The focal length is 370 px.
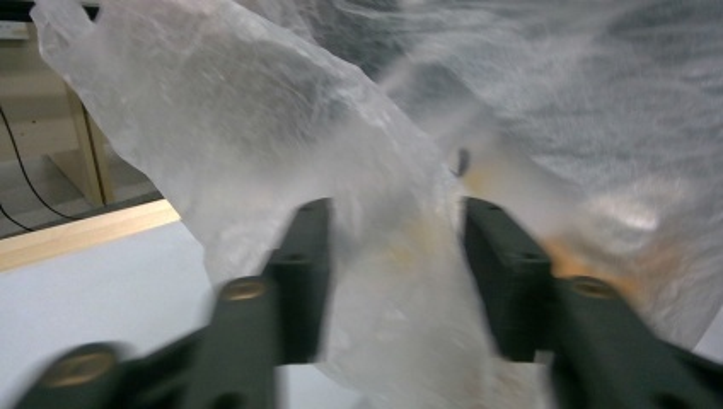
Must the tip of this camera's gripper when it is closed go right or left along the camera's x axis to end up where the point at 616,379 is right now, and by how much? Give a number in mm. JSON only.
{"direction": "right", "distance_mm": 24}

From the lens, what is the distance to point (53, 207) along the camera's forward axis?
1.31 metres

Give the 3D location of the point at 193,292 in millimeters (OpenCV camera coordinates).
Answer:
(-134, 69, 293)

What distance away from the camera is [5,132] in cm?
105.1

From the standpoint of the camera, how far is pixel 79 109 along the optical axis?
3.861ft

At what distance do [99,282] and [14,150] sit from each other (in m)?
1.17

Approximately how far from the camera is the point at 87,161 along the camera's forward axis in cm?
127.3

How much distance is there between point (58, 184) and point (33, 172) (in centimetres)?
12.4

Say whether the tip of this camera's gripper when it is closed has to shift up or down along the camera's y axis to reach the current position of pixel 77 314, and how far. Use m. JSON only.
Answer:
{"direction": "down", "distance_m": 0.069}

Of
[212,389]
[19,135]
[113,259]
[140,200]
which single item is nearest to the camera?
[212,389]

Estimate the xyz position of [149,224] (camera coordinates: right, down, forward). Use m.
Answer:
(-0.211, 0.019, 0.366)

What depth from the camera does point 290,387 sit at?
0.803ft

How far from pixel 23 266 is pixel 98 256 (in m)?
0.05

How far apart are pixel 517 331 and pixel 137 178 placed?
1.73m

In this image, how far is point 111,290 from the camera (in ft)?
0.92

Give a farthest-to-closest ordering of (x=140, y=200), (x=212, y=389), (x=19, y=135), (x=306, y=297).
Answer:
(x=140, y=200)
(x=19, y=135)
(x=306, y=297)
(x=212, y=389)

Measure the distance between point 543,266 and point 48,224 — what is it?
1.60 m

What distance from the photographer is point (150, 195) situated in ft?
4.90

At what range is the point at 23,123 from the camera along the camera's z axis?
3.520 ft

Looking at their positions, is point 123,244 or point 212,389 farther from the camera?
point 123,244

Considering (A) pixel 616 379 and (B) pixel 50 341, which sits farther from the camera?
(B) pixel 50 341

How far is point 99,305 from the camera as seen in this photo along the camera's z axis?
26.6 cm

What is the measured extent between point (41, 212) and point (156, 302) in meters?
1.38

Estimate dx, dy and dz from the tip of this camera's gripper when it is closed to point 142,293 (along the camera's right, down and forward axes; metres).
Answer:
(-0.177, 0.061, 0.168)

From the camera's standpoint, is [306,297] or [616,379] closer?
[616,379]

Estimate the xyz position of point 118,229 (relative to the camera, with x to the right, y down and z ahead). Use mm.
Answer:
(-233, 23, 352)

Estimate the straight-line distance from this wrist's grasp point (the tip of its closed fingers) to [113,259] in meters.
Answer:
0.29
